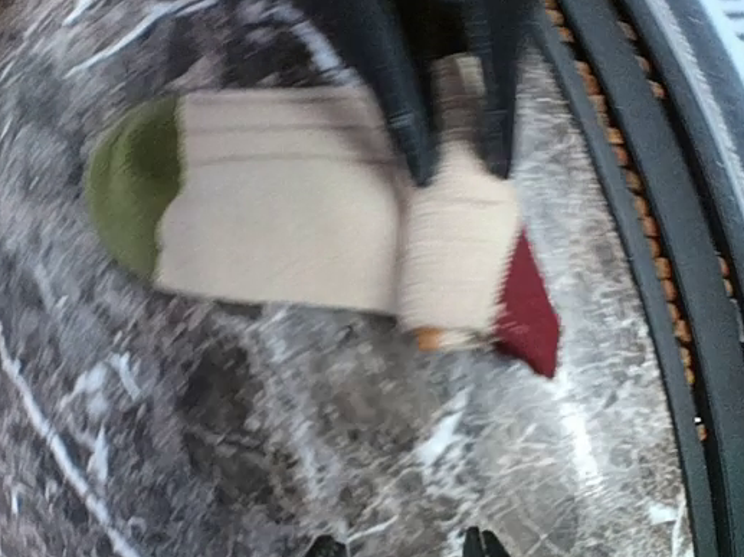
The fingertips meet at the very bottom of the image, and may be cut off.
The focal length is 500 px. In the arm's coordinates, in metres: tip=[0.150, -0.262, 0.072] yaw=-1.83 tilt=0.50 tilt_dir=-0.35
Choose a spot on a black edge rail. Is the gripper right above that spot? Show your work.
Black edge rail: pixel (726, 405)
Spot straight below the gripper: (396, 473)
Error right in the image ≈ 0.127 m
Error up in the image ≈ 0.014 m
Image right, in the arm's axes = (cos(yaw), sin(yaw)) = (cos(-1.83), sin(-1.83)) = (-0.256, -0.967)
Image up, in the arm's axes = (-sin(yaw), cos(yaw)) = (0.967, -0.256)
Move = error right × image right + error up × image up = 0.127 × (-0.256, -0.967) + 0.014 × (0.967, -0.256) = (-0.019, -0.126) m
Goal = tip + move = (0.150, -0.262) + (-0.019, -0.126) = (0.131, -0.388) m
Distance to move = √((-0.019)² + (-0.126)²) = 0.127 m
Lined up (within 0.02 m)? 0.127 ≥ 0.02, so no
